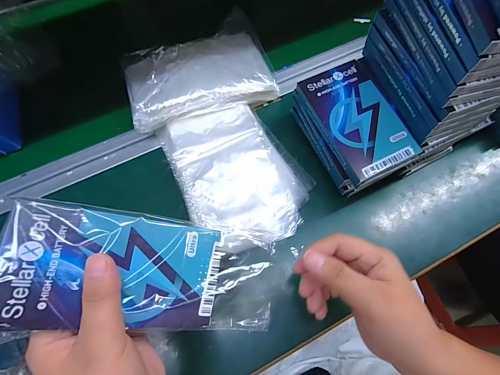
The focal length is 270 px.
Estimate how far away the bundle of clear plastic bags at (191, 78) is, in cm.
35.3
